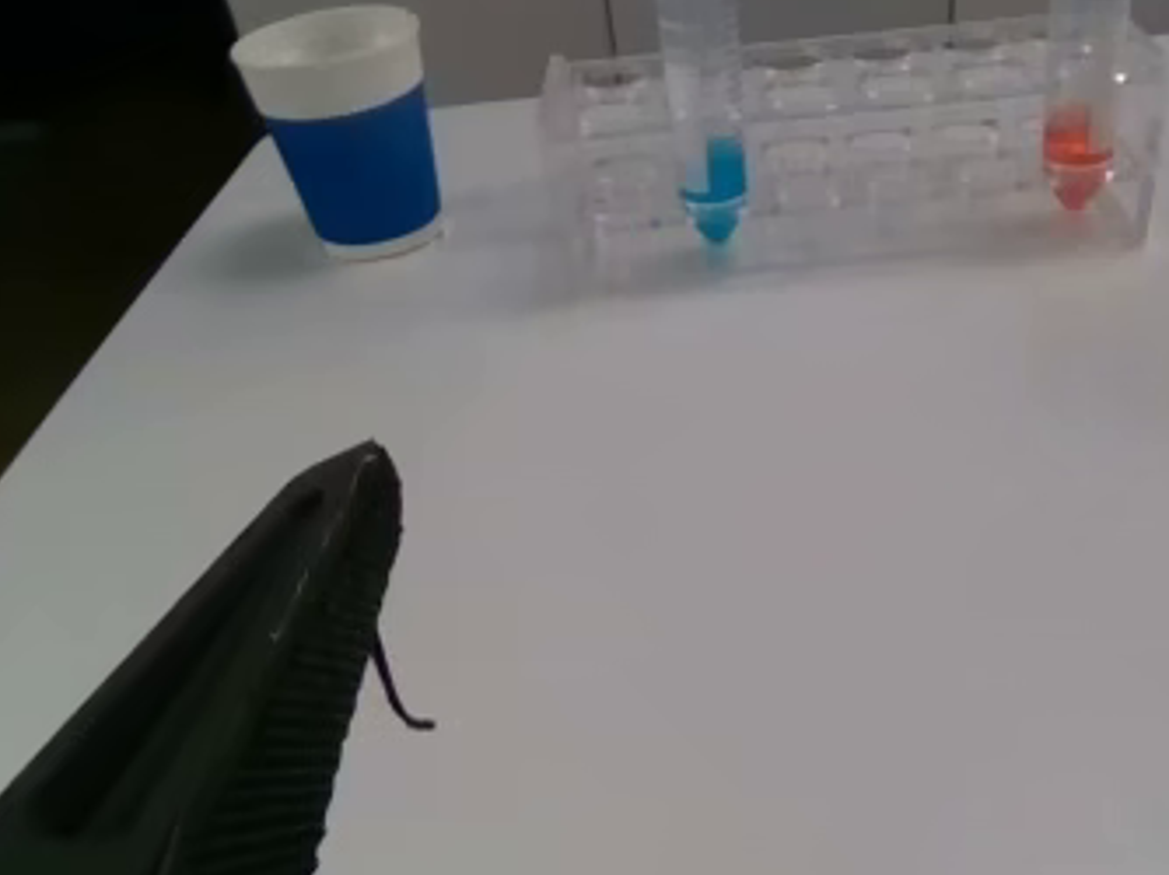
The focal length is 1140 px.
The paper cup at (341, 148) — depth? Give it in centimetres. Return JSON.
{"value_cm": 47.0}
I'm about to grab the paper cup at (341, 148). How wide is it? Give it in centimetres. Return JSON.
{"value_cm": 6.2}
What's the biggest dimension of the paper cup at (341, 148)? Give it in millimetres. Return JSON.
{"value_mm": 105}
